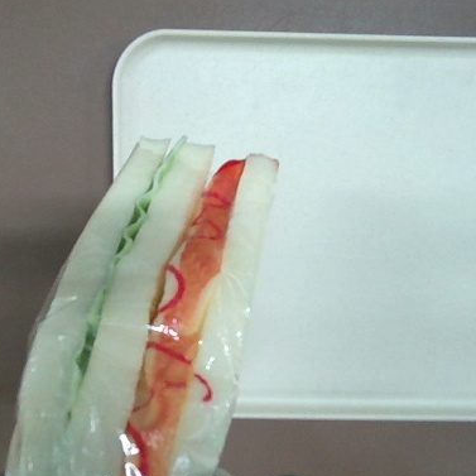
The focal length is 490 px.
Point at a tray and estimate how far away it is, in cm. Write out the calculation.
Pixel: (416, 298)
Edge pixels: (342, 419), (346, 36)
Apparent span = √((346 − 342)² + (419 − 36)²) = 383 px
Actual span ≈ 27.6 cm
Depth = focal length × actual span ÷ apparent span = 490 × 27.6 ÷ 383 = 35.3 cm
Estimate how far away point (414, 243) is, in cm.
34.7
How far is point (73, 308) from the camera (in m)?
0.13
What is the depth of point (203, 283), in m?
0.13
